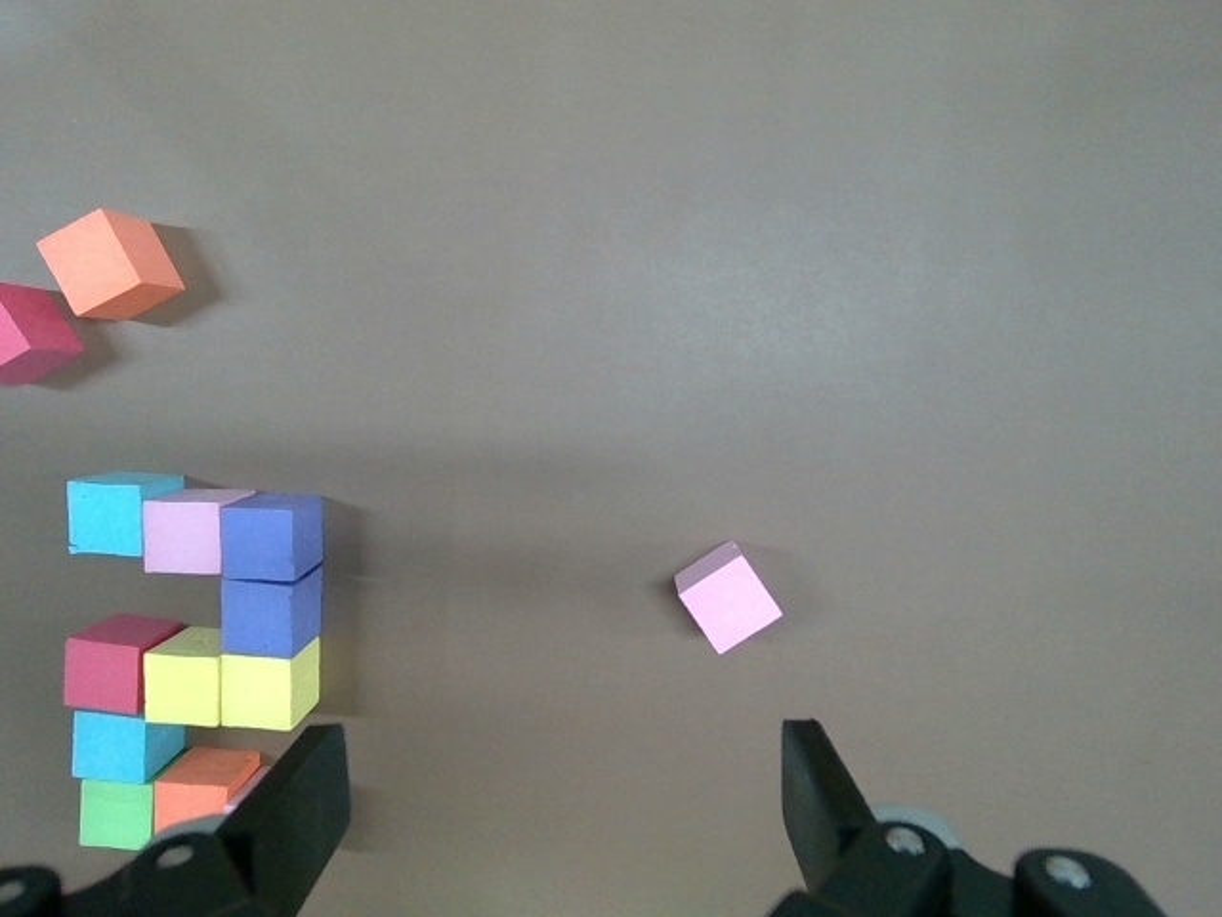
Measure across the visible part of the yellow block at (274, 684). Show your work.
Real span: about 7.6 cm
Edges: (222, 684), (319, 684)
Apparent span = 319 - 222 = 97 px
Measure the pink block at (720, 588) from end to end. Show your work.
Real span: about 7.1 cm
Edges: (701, 560), (751, 635)
Apparent span = sqrt((751 - 701)^2 + (635 - 560)^2) = 90 px
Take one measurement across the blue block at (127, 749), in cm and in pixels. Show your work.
Real span: about 5.8 cm
Edges: (124, 783), (131, 716)
Apparent span = sqrt((131 - 124)^2 + (783 - 716)^2) = 67 px
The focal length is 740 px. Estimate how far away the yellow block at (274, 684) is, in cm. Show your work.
Depth = focal length * real span / apparent span = 740 * 7.6 / 97 = 58.0 cm
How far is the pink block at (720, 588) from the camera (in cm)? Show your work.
Depth = focal length * real span / apparent span = 740 * 7.1 / 90 = 58.4 cm
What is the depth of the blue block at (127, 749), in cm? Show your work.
Depth = focal length * real span / apparent span = 740 * 5.8 / 67 = 64.1 cm
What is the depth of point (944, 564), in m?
0.63
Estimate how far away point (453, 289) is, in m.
0.62
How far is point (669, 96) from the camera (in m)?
0.59
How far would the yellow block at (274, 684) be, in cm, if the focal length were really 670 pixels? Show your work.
Depth = focal length * real span / apparent span = 670 * 7.6 / 97 = 52.5 cm
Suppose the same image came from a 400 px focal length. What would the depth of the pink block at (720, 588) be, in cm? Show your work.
Depth = focal length * real span / apparent span = 400 * 7.1 / 90 = 31.6 cm
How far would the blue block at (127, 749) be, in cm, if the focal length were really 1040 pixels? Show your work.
Depth = focal length * real span / apparent span = 1040 * 5.8 / 67 = 90.0 cm
